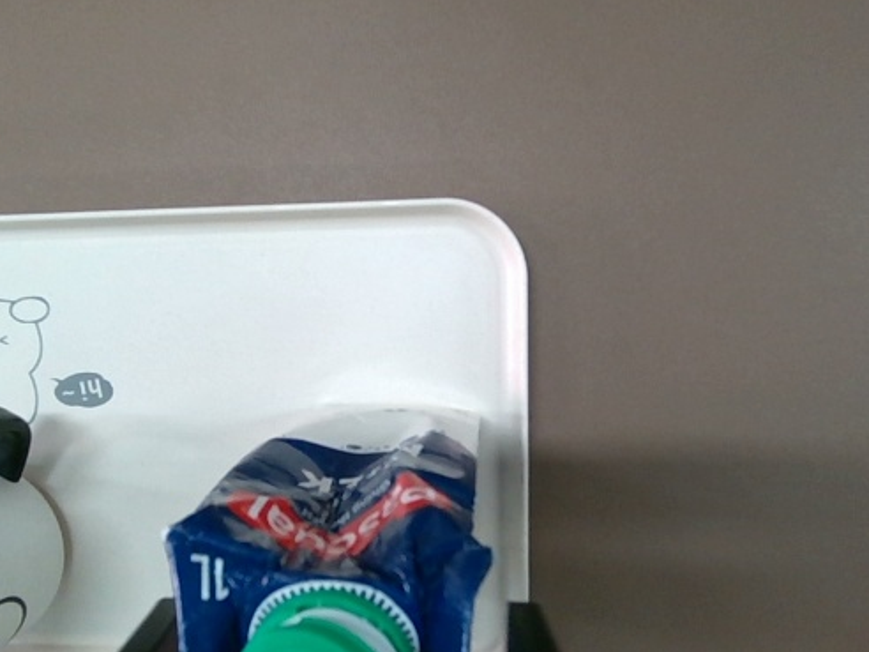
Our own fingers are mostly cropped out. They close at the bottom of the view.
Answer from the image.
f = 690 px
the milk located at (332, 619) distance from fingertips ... 0.051 metres
